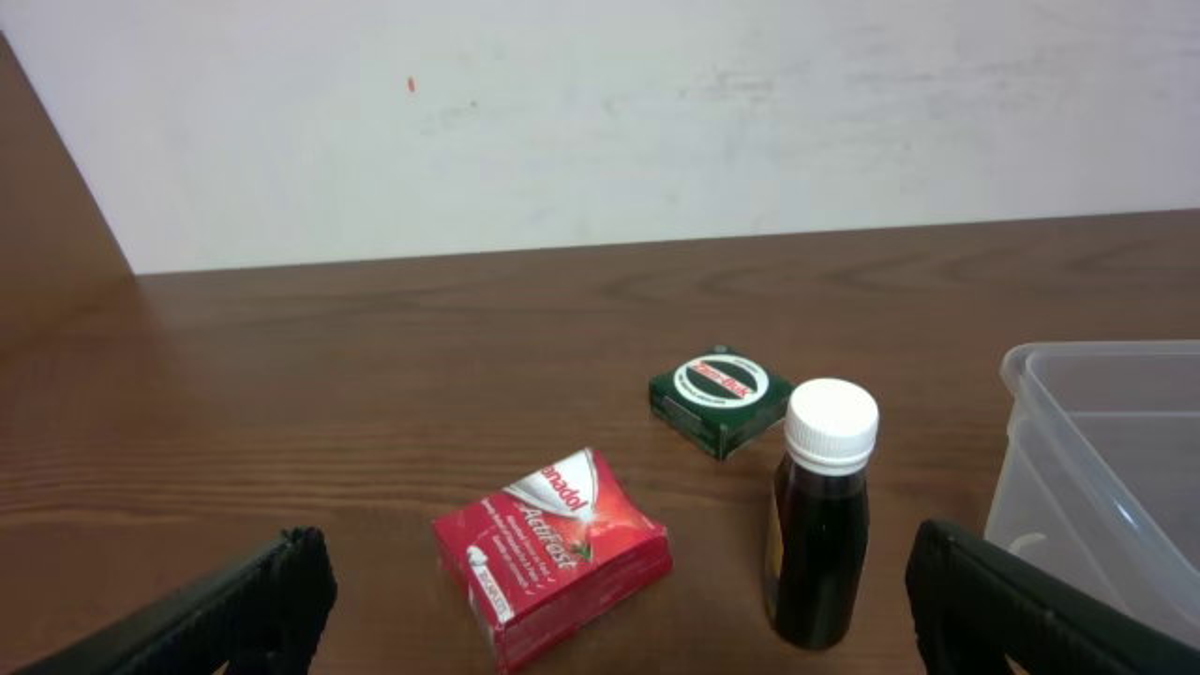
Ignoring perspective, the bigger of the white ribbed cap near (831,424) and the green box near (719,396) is the green box.
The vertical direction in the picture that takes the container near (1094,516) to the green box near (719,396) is up.
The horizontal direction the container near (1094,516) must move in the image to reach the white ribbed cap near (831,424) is left.
